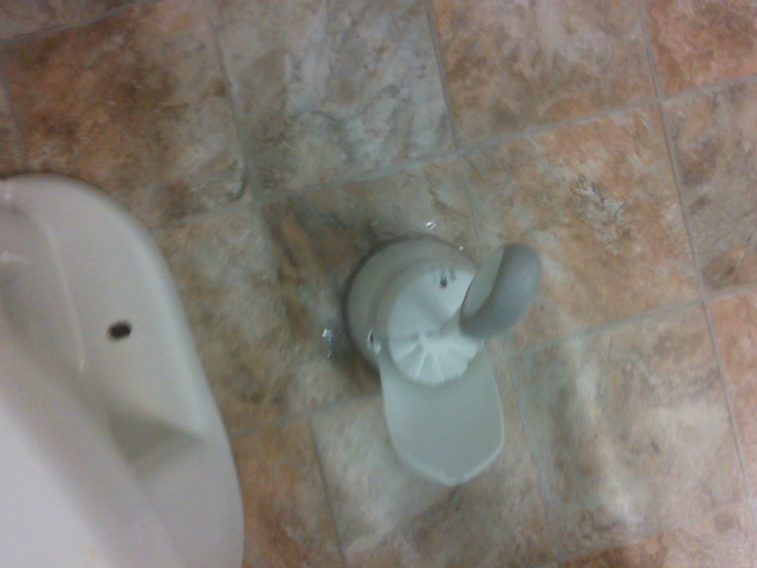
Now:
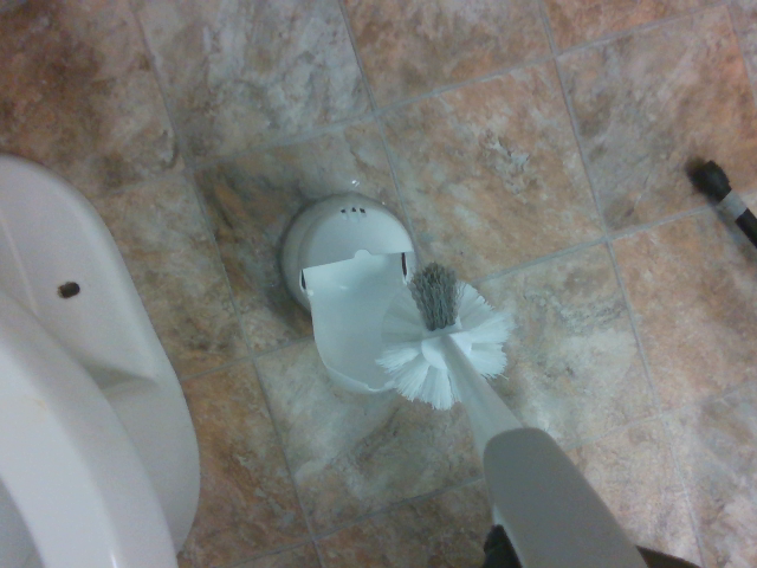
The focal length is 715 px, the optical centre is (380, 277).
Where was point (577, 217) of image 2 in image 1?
[673, 277]
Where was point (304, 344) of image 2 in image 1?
[364, 401]
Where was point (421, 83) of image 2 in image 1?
[512, 122]
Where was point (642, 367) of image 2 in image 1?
[735, 446]
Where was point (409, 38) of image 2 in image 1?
[504, 75]
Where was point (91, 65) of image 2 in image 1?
[164, 89]
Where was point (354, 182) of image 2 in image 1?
[430, 224]
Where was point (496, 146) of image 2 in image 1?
[588, 191]
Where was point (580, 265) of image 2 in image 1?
[673, 330]
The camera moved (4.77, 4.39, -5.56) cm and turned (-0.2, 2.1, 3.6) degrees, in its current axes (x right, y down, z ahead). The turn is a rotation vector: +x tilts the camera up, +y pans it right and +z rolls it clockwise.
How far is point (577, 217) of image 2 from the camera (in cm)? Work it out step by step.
Match in image 1: (673, 277)
Lens distortion: small
Without the rotation = (673, 277) rotated by (0.2, -2.1, -3.6) degrees = (642, 257)
Shift in x = 642 − 577 = 65 px
Pixels from centre = 642 − 380 = 262 px
Depth = (focal length × move right − pixels from centre × move ahead) / shift = (715 × 4.77 − 262 × (-5.56)) / 65 = (3410.55 − (-1456.72)) / 65 = 4867.27 / 65 = 74.9 cm
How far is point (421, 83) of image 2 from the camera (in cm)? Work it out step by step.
Match in image 1: (512, 122)
Lens distortion: small
Without the rotation = (512, 122) rotated by (0.2, -2.1, -3.6) degrees = (475, 113)
Shift in x = 475 − 421 = 54 px
Pixels from centre = 475 − 380 = 95 px
Depth = (focal length × move right − pixels from centre × move ahead) / shift = (715 × 4.77 − 95 × (-5.56)) / 54 = (3410.55 − (-528.2)) / 54 = 3938.75 / 54 = 72.9 cm
